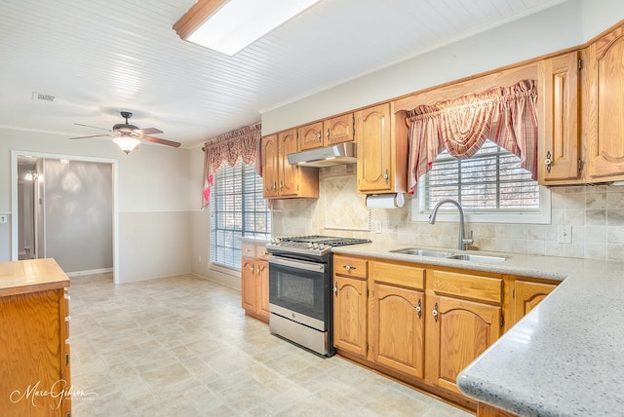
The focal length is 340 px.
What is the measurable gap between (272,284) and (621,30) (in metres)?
3.08

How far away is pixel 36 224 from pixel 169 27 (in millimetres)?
6036

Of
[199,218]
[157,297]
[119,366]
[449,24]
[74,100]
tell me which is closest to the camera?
[449,24]

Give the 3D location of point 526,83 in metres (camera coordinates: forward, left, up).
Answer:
(2.15, -1.37, 0.80)

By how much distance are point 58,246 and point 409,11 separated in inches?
279

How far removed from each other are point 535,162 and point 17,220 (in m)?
6.17

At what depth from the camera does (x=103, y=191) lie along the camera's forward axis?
6805 millimetres

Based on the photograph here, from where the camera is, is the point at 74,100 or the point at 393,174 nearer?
the point at 393,174

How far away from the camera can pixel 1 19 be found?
6.98ft

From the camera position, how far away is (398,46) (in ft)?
8.36

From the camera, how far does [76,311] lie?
165 inches

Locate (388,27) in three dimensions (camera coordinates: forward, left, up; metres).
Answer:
(2.30, -0.52, 1.23)

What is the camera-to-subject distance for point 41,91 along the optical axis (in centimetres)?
336

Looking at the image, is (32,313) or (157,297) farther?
(157,297)

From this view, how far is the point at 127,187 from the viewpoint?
230 inches

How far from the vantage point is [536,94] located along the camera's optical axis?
2109 mm

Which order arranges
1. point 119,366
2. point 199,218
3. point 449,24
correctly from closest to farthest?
point 449,24 → point 119,366 → point 199,218

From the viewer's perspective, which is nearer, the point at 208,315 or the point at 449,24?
the point at 449,24

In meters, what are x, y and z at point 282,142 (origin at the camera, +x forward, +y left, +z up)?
(3.83, 0.34, 0.74)

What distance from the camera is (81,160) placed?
5320 mm

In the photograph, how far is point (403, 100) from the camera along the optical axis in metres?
2.72

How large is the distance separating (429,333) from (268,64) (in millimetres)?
2424

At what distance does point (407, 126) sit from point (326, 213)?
135 cm
